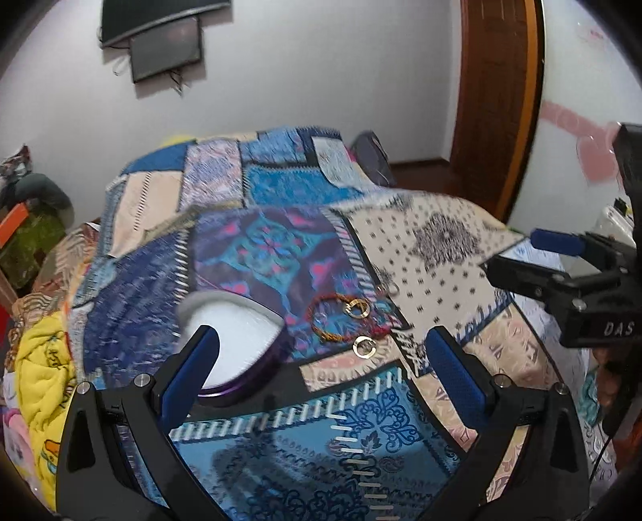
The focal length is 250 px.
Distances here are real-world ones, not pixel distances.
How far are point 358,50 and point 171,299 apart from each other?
1693 mm

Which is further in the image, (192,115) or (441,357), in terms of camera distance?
(192,115)

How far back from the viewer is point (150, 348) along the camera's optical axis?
7.31 inches

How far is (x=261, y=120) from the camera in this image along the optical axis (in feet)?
4.143

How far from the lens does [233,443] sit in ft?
0.424

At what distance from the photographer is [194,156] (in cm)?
62.3

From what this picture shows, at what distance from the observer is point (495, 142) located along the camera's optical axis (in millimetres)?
1354

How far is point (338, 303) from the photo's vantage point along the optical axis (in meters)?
0.252

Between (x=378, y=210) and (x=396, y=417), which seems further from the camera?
(x=378, y=210)

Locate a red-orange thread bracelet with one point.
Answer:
(341, 321)

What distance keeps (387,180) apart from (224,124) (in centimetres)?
102.5

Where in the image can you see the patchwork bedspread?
(281,249)

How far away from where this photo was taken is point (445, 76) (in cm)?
143.9

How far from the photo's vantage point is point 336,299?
0.835 feet

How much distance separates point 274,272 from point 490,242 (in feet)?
0.894

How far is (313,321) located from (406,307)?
3.89 inches

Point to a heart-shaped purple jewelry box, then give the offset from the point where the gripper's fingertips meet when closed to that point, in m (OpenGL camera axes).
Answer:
(237, 341), offset (-0.068, -0.032, -0.052)

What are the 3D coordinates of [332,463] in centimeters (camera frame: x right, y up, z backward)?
(0.6, -13.7, -12.2)

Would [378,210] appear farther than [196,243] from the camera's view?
Yes

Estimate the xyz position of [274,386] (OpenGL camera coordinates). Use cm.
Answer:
(-3.9, -10.3, -17.6)
